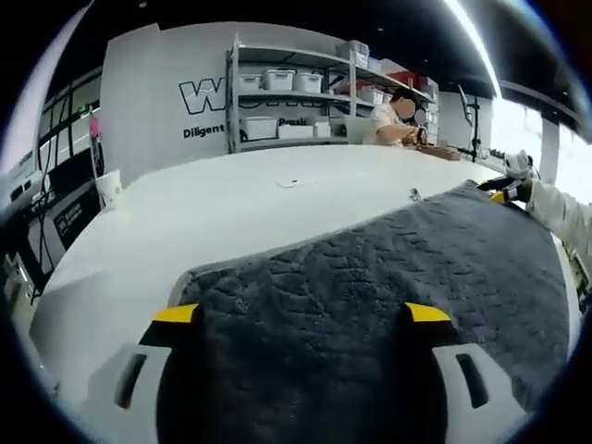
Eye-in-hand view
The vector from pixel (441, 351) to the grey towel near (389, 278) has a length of 0.07 metres.
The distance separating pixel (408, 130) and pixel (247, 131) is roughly 1.65 metres.
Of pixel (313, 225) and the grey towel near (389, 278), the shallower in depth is the grey towel near (389, 278).
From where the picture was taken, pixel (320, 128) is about 2.42 metres away.
